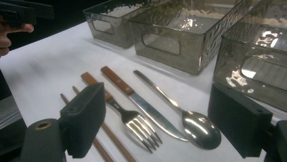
[request] The spoon bowl near column 199, row 130 — depth in centimeters? No need to be exact. Number only.
[reply] 18
[request] I need the actual distance from pixel column 230, row 81 to the spoon bowl near column 199, row 130, not the on-screen one. (in centimeters) No need to be exact. Number only.
[reply] 9
[request] From this vantage point, how far off is pixel column 141, row 100 in centimeters? No need to be exact. Number only.
[reply] 22
[request] Report the depth value at pixel column 273, row 109. (in centimeters) No need to be exact. Number only.
[reply] 18
[request] Estimate how far from the lens pixel column 230, row 81 is. (in centimeters) No need to be exact. Number only.
[reply] 21
[request] Say the depth of pixel column 144, row 83. (in centimeters) No need to be exact. Number only.
[reply] 26
[request] Report the depth value at pixel column 277, row 73. (in centimeters) No need to be exact. Number only.
[reply] 16
